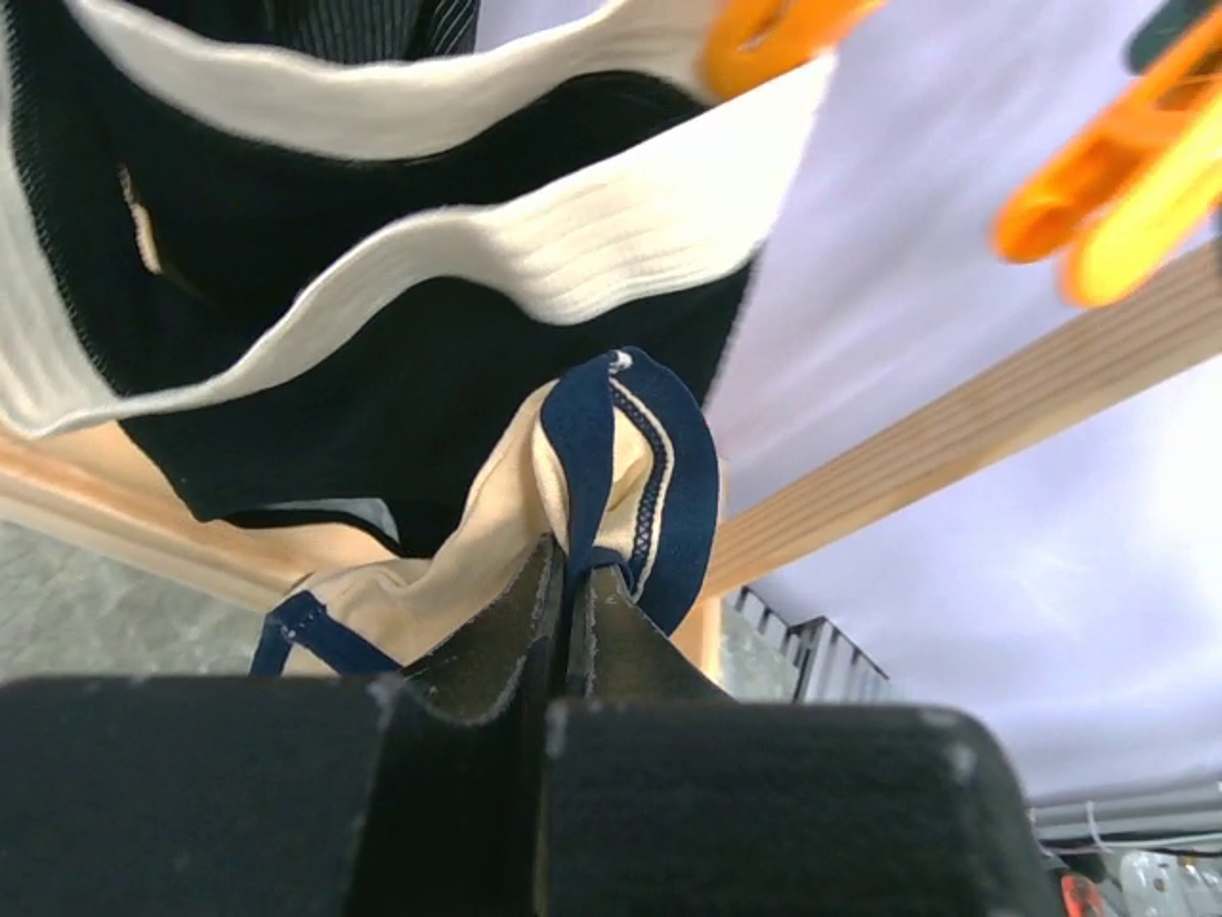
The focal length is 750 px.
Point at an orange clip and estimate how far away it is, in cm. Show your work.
Location: (1142, 163)
Edge pixels: (1099, 117), (1197, 222)
Span in the image = √((1197 − 1099)² + (222 − 117)²) = 144 px
Physical span ≈ 2.1 cm
Depth = focal length × physical span ÷ span in the image = 750 × 2.1 ÷ 144 = 10.9 cm
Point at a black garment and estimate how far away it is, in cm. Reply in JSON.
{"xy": [472, 342], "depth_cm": 16.4}
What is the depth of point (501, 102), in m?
0.13
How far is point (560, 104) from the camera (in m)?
0.13
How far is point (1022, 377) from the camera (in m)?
0.37
